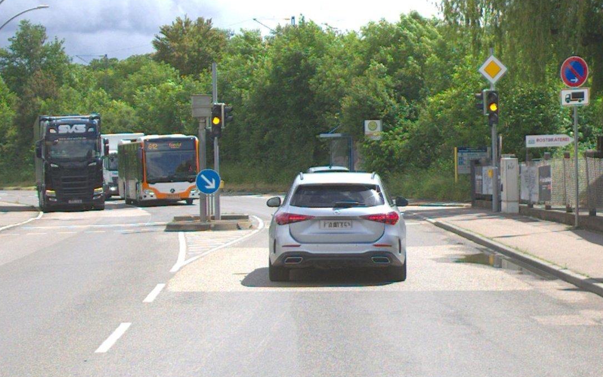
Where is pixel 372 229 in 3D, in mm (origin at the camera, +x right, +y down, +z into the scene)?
(888, 511, 23771)

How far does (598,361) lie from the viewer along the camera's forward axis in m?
15.5

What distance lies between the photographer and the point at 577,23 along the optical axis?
59.7 m

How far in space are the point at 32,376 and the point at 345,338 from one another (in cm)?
414

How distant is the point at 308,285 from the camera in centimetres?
2456

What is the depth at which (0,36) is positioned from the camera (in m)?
68.3

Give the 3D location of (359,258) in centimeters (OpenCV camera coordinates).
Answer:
(72, 86, 2364)

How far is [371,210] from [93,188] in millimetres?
54805

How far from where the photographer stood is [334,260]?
2366cm

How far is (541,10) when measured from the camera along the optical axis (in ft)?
172

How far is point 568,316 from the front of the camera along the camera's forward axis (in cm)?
1997

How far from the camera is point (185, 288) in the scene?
24.3m

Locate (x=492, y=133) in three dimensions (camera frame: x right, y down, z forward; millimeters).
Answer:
(7701, -2203, 76321)

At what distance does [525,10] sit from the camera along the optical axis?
5315 centimetres
